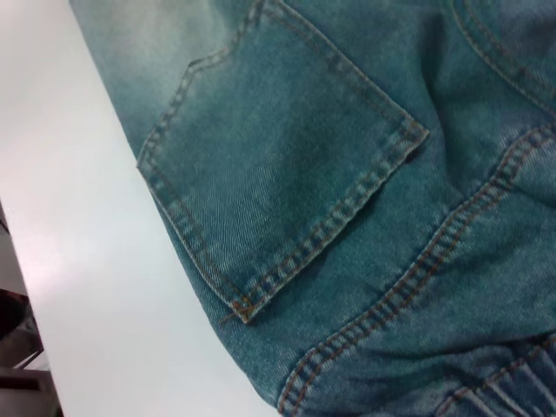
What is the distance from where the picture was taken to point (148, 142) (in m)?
0.281

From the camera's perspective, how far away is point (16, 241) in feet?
0.956

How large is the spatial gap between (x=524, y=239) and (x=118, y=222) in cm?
19.2

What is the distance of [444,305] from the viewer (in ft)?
0.693

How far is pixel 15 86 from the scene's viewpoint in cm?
33.0

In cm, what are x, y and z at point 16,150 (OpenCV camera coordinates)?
(-15.7, -3.5, 31.3)

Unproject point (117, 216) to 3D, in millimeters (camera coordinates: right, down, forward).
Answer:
(-87, 4, 276)

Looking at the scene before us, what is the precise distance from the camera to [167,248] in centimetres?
26.2

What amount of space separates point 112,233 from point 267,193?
0.284 ft

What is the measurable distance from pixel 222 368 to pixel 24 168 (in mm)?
171

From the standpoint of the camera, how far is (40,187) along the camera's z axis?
298 millimetres

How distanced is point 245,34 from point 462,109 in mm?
115

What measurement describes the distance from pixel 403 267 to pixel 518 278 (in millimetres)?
44

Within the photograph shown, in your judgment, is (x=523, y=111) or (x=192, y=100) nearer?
(x=523, y=111)

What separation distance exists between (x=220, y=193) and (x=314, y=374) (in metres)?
0.096

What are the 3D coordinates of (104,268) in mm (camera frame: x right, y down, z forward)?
(-91, 29, 269)

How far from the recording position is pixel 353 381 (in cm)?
21.3

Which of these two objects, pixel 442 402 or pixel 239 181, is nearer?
pixel 442 402

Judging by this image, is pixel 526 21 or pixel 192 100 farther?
pixel 192 100

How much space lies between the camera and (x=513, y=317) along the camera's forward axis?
0.670 feet

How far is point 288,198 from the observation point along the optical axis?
24.6 cm
